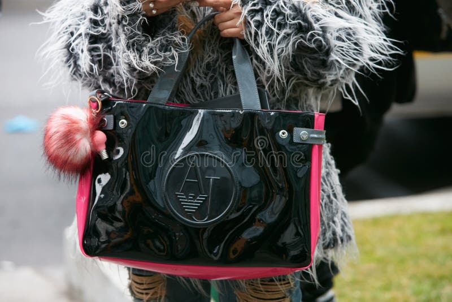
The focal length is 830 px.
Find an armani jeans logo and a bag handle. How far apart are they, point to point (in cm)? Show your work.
Armani jeans logo: at (200, 189), depth ≈ 131.1 cm
Bag handle: at (179, 68), depth ≈ 135.3 cm
Offset in the image plane ≈ 19.8 cm
Depth offset = 135.3 - 131.1 = 4.2 cm
Distance = √(offset in the image plane² + depth offset²) = √(19.8² + 4.2²) = 20.2 cm
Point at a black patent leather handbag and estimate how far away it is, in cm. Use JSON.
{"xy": [203, 182], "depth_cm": 131.0}
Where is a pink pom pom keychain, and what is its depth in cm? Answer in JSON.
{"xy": [74, 138], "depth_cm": 131.0}
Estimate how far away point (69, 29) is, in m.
1.378
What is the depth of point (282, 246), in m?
1.319
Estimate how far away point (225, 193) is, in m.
1.306
